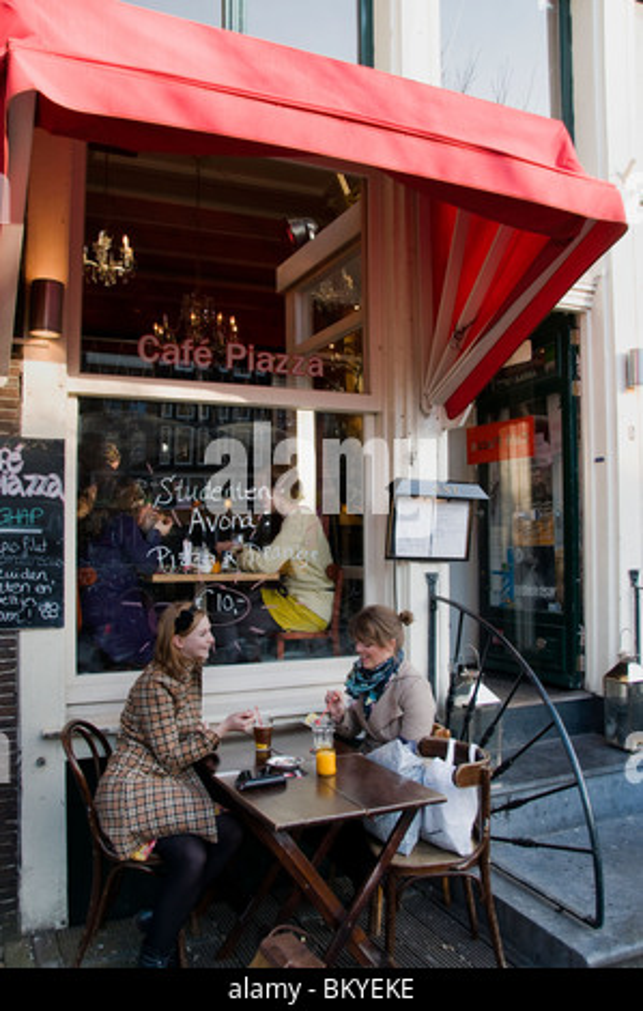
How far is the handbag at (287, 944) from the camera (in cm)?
180.4
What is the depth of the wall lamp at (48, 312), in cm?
363.7
